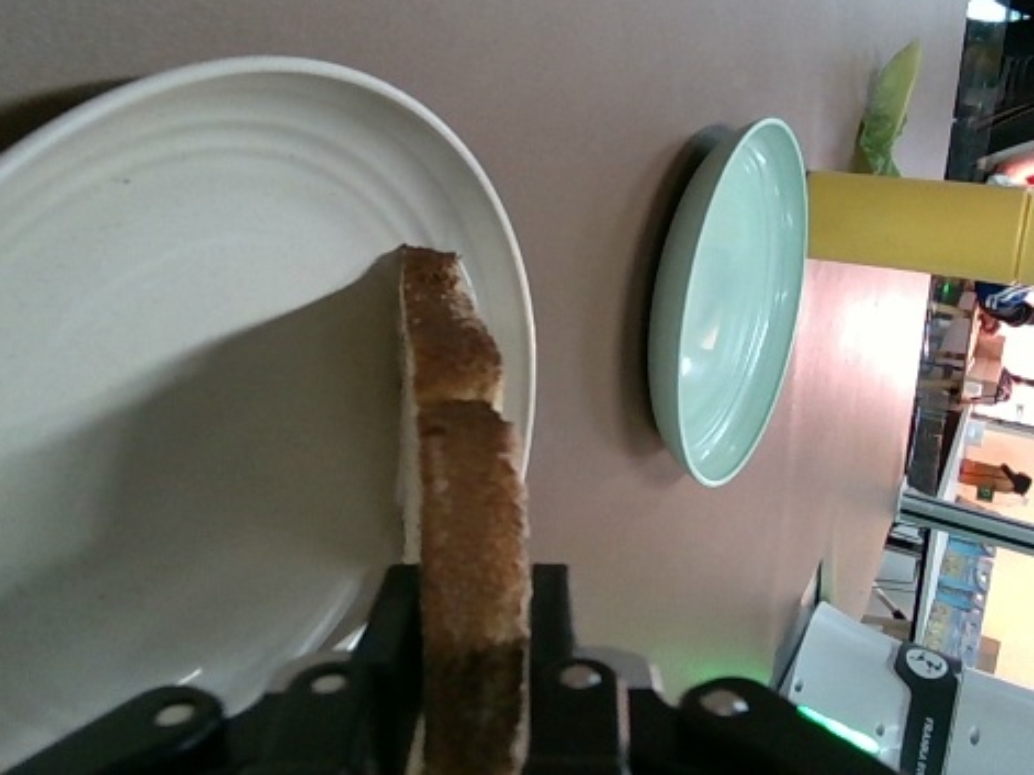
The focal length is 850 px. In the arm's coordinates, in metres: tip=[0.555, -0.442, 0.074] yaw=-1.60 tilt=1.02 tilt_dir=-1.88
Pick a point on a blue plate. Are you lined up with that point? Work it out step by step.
Blue plate: pixel (727, 295)
Spot straight below the gripper: (227, 504)
Gap right in the image ≈ 0.356 m
Gap up in the image ≈ -0.053 m (as if seen from straight overhead; perspective puts the point's pixel above the landing spot)
Image right, in the arm's axes = (cos(yaw), sin(yaw)) = (cos(-1.60), sin(-1.60)) = (-0.029, -1.000)
Image up, in the arm's axes = (-sin(yaw), cos(yaw)) = (1.000, -0.029)
Move = gap right × image right + gap up × image up = 0.356 × (-0.029, -1.000) + (-0.053) × (1.000, -0.029) = (-0.063, -0.354) m
Goal = tip + move = (0.555, -0.442) + (-0.063, -0.354) = (0.492, -0.796) m
Length of the move = √((-0.063)² + (-0.354)²) = 0.360 m
Lined up (within 0.02 m)? 0.360 ≥ 0.02, so no
